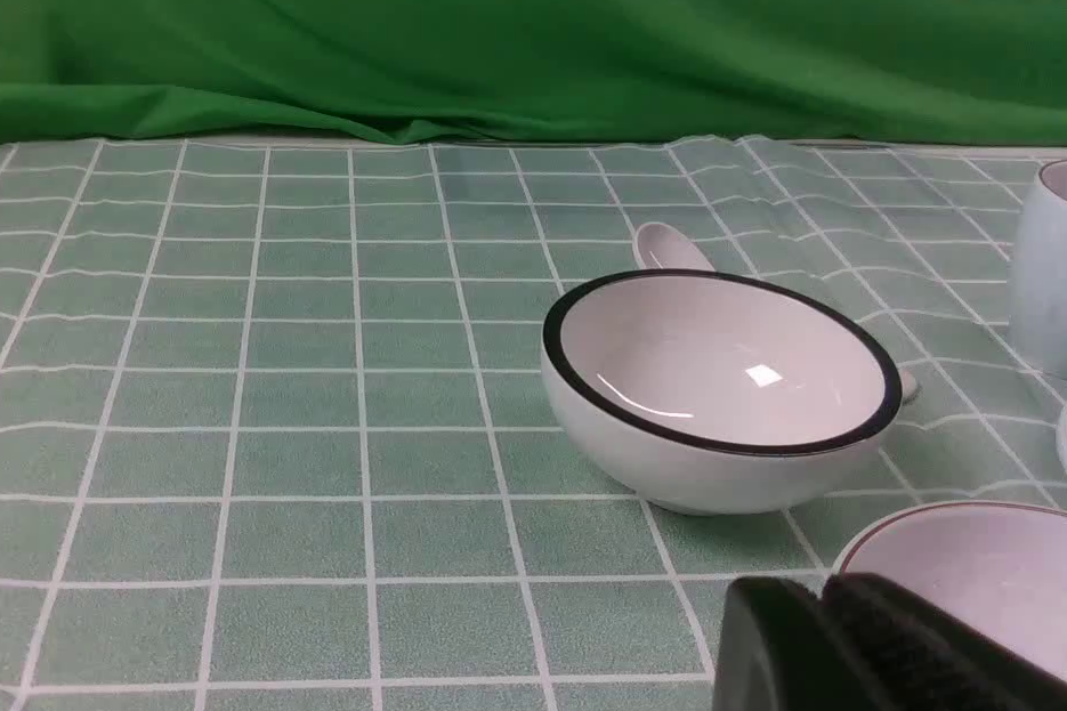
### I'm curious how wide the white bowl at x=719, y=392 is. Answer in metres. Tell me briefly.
Width-wise, the white bowl at x=719, y=392 comes in at 0.111m.

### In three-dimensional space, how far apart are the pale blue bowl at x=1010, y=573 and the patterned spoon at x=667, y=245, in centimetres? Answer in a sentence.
A string stretched from the pale blue bowl at x=1010, y=573 to the patterned spoon at x=667, y=245 would measure 22.9cm.

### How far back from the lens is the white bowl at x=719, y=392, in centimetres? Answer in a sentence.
The range from the camera to the white bowl at x=719, y=392 is 36.6cm.

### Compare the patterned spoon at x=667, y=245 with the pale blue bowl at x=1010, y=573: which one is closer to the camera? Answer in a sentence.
Of the two, the patterned spoon at x=667, y=245 and the pale blue bowl at x=1010, y=573, the one nearest the camera is the pale blue bowl.

